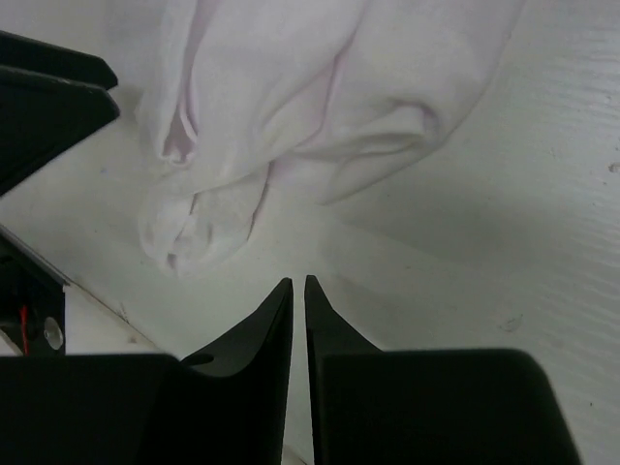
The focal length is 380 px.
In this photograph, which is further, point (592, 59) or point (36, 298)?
point (36, 298)

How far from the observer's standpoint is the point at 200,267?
22.1 centimetres

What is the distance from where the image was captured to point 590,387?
0.405 ft

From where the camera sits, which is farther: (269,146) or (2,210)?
(2,210)

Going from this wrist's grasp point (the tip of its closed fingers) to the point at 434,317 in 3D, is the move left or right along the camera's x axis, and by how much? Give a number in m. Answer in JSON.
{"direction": "right", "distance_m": 0.053}

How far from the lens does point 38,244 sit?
0.34 meters

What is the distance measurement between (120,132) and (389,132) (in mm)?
186

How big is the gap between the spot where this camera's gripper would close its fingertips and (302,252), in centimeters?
3.3

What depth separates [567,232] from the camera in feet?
0.40

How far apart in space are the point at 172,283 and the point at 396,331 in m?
0.14

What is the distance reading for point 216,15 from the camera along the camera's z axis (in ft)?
0.62

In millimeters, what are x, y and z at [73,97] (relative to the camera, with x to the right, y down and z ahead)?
(-86, -50, 135)

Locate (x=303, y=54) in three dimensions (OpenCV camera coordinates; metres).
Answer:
(-0.003, -0.079, 0.165)

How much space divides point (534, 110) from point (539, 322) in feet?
0.23

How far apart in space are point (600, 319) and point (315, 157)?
0.12 metres

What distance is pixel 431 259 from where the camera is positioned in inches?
5.76

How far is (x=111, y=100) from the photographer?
0.14m

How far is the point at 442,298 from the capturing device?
0.479 feet

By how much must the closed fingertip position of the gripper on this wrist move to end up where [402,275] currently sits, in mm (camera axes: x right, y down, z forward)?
(42, -3, 5)

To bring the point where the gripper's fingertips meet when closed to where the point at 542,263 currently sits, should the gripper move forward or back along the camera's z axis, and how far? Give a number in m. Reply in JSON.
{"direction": "back", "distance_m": 0.023}

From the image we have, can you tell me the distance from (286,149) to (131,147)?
12.4 centimetres

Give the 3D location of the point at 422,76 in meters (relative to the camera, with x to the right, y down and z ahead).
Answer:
(0.041, -0.059, 0.139)

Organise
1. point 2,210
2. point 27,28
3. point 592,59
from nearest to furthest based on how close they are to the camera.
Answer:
1. point 592,59
2. point 27,28
3. point 2,210

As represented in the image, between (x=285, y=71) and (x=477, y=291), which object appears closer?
(x=477, y=291)

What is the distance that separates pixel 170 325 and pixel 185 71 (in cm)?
15.4

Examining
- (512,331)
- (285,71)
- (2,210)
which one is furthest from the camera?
(2,210)

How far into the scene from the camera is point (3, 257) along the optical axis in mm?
350
